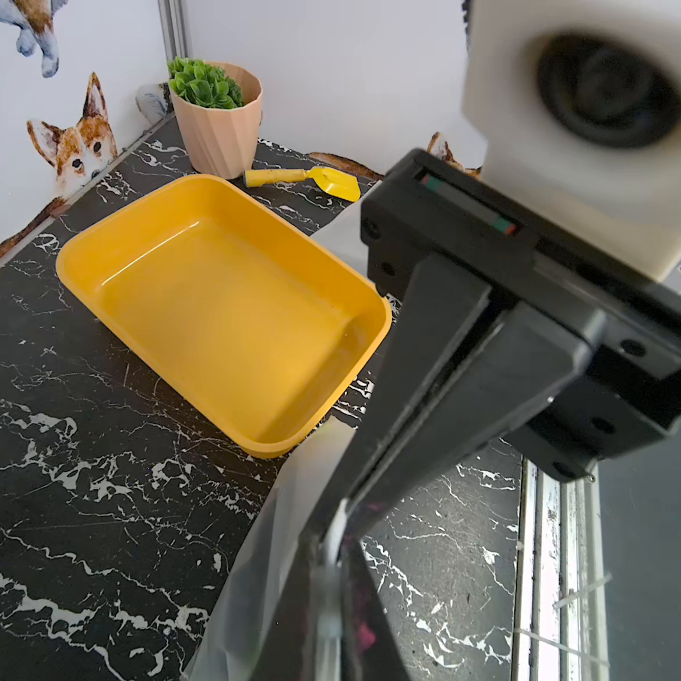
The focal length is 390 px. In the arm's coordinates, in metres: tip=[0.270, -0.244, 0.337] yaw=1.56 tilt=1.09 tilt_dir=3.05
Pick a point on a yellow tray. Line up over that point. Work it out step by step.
Yellow tray: at (236, 307)
Going straight down, the gripper lands at: (277, 616)
Offset right in the image ≈ -0.077 m
Offset up in the image ≈ 0.319 m
Image right, in the arm's axes = (cos(yaw), sin(yaw)) = (cos(1.56), sin(1.56)) = (0.011, 1.000)
Image up, in the arm's axes = (-sin(yaw), cos(yaw)) = (-1.000, 0.011)
Move = offset right * image right + offset up * image up = -0.077 * (0.011, 1.000) + 0.319 * (-1.000, 0.011) = (-0.320, -0.073) m
Goal = tip + move = (0.270, -0.244) + (-0.320, -0.073) = (-0.050, -0.317) m
Length of the move = sqrt((-0.320)^2 + (-0.073)^2) = 0.328 m
Lined up before the move (within 0.02 m)? 0.328 >= 0.02, so no
